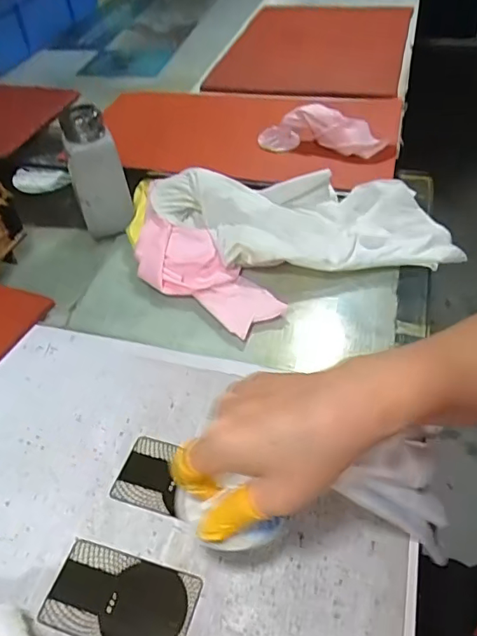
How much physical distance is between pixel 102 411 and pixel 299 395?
194 millimetres

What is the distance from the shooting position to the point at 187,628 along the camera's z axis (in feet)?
0.942

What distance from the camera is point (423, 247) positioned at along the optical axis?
19.74 inches

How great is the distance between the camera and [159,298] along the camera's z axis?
0.487m

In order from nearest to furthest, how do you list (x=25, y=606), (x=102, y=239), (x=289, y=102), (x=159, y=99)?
(x=25, y=606)
(x=102, y=239)
(x=289, y=102)
(x=159, y=99)

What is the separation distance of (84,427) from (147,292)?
0.156m

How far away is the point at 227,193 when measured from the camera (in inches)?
21.12

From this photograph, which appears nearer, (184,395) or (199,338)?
(184,395)

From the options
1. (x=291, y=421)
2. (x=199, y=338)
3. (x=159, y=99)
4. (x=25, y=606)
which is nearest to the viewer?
(x=291, y=421)

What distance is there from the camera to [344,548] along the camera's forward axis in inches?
12.27

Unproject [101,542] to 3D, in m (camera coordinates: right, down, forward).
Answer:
(-0.087, 0.142, 0.324)

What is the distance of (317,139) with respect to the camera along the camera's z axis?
0.607 m

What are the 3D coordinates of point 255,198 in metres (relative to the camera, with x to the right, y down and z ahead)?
(0.018, -0.125, 0.537)

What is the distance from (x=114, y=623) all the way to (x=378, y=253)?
0.378m

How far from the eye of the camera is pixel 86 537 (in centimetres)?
32.6

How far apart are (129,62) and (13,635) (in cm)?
93.4

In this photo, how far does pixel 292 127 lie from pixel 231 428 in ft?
1.517

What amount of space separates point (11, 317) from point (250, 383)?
11.50 inches

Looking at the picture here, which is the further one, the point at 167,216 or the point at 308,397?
the point at 167,216

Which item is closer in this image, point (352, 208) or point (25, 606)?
point (25, 606)

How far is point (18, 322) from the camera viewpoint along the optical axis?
18.62 inches

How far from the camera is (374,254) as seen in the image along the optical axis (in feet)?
1.640

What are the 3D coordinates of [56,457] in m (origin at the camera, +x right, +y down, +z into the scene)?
(-0.131, 0.101, 0.369)
